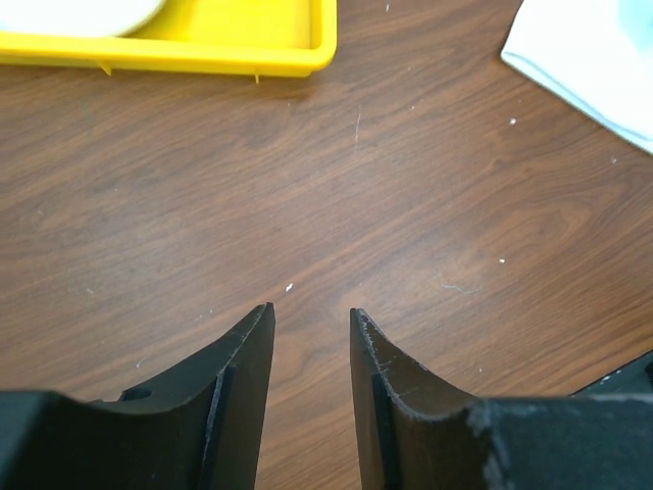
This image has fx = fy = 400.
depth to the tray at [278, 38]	14 inches
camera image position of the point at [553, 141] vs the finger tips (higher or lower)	higher
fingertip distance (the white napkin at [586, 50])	17 inches
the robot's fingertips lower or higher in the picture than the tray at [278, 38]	lower
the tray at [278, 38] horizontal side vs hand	left
